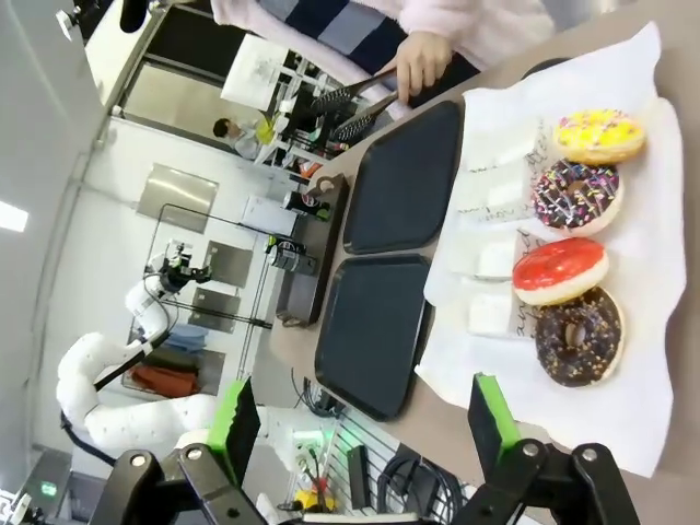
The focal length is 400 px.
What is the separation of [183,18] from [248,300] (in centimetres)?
350.2

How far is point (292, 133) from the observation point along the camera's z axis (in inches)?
106.92

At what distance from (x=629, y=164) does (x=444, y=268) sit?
239 mm

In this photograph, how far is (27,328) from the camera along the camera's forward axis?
2.936 meters

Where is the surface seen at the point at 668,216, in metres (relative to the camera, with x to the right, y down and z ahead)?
(0.267, -0.048, 0.248)

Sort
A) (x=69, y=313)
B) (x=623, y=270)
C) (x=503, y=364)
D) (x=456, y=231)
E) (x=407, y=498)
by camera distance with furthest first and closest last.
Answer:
(x=69, y=313), (x=407, y=498), (x=456, y=231), (x=503, y=364), (x=623, y=270)

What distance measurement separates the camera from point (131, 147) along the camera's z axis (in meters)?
3.721

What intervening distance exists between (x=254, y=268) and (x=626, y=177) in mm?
3992

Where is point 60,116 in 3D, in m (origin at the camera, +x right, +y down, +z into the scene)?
(-2.346, -1.312, 2.526)

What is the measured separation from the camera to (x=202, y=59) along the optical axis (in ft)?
12.974

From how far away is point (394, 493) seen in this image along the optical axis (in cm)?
68.2

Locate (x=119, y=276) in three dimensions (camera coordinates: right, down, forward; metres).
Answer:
(-2.310, 0.012, 3.674)

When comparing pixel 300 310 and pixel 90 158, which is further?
pixel 90 158

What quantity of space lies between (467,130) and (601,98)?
0.673 ft

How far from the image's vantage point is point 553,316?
31.5cm

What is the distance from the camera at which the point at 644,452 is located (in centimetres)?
22.6

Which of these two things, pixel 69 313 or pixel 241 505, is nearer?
pixel 241 505

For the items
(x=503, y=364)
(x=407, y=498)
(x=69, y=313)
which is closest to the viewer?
(x=503, y=364)

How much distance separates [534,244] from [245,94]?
2.613 meters

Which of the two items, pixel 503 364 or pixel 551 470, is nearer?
pixel 551 470

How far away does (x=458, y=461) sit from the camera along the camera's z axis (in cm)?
42.3

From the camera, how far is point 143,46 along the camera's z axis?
3688 millimetres

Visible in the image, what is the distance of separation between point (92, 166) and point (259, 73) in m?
2.358
